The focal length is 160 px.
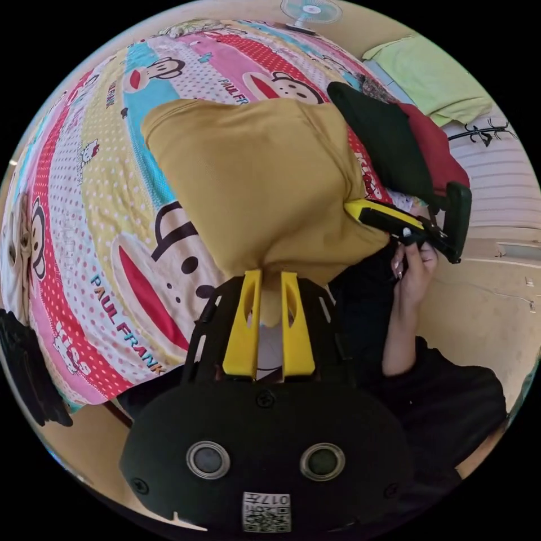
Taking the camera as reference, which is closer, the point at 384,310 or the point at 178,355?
the point at 178,355

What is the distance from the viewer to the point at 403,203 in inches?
11.85

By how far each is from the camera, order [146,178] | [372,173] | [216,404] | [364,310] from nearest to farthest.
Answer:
[216,404] < [146,178] < [372,173] < [364,310]

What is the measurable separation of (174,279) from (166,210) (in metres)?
0.09

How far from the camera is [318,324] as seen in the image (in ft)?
0.27

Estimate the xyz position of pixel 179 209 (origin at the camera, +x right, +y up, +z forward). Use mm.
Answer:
(-120, 86, 172)

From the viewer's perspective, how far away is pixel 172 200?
0.17m

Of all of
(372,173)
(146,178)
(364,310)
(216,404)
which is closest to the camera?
(216,404)

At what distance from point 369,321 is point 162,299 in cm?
41.8

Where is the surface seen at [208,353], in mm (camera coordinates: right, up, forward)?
(-30, -36, 66)

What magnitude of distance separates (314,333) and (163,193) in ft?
0.77

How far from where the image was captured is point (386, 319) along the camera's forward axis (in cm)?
31.1

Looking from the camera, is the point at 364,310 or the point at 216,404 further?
the point at 364,310

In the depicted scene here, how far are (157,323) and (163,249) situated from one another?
0.306ft

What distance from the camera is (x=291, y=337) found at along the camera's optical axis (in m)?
0.07

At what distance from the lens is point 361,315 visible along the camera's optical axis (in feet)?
1.17

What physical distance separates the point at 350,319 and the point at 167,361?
1.309 feet

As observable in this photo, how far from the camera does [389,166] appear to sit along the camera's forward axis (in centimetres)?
24.0

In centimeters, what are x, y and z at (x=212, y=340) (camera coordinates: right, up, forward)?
(-3.0, -3.1, 7.2)

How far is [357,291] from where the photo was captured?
0.37 metres

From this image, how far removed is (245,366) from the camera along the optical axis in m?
0.06

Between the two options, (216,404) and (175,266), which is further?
(175,266)

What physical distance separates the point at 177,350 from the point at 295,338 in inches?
7.20
